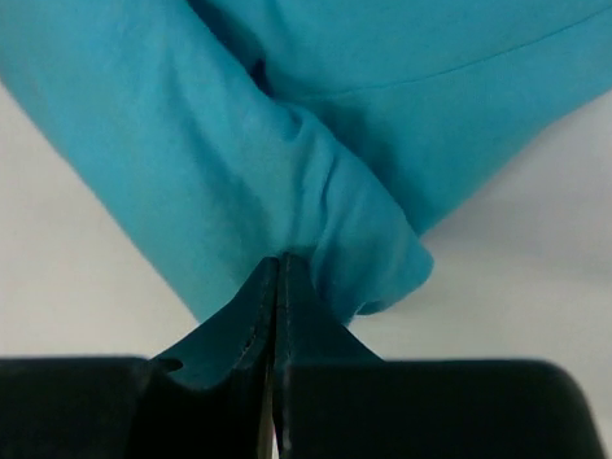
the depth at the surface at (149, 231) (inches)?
Approximately 6.1 inches.
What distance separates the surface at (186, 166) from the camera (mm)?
Approximately 140 millimetres.
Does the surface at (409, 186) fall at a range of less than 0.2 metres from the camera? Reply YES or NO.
YES.
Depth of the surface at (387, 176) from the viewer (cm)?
Approximately 15.0 centimetres.
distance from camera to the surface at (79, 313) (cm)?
Approximately 25.3 centimetres.
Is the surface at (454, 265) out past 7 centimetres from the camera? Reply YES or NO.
YES.
